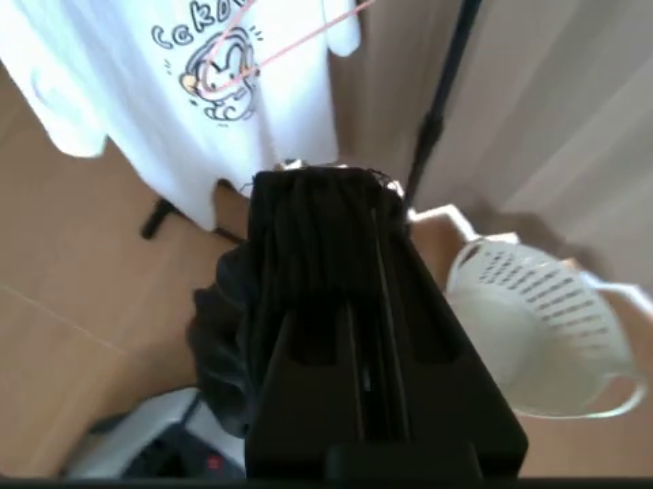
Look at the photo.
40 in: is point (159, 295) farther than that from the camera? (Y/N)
Y

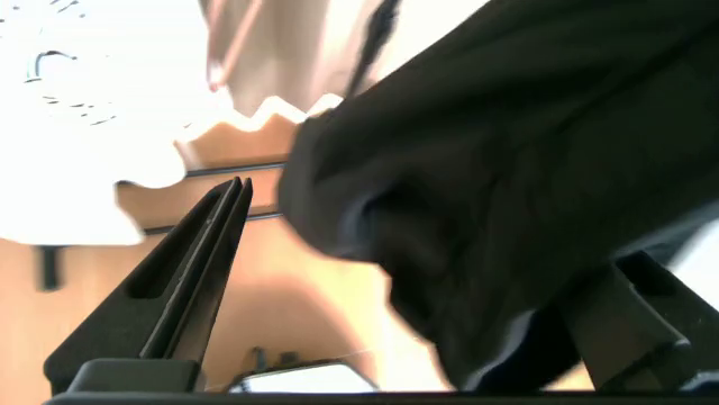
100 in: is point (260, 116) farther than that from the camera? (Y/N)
N

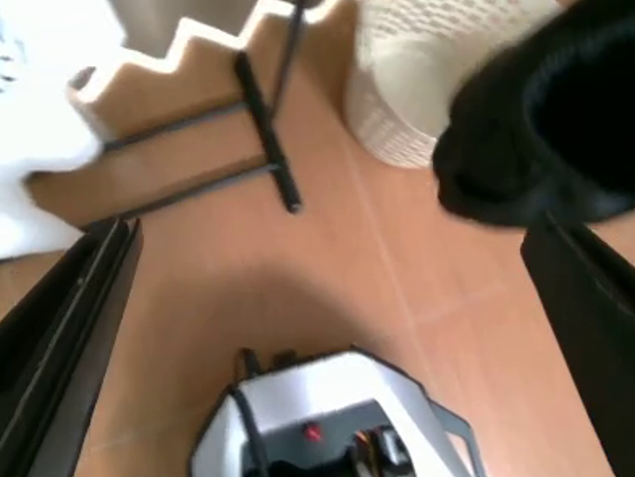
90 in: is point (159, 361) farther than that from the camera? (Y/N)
N

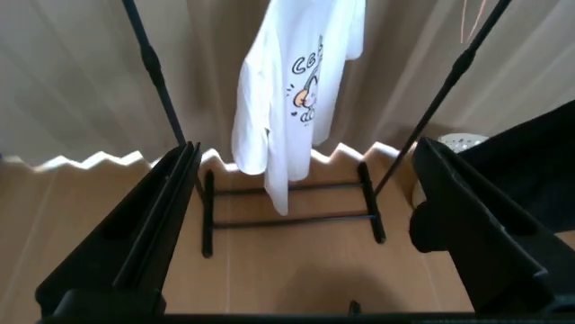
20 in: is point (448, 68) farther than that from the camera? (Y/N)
Y

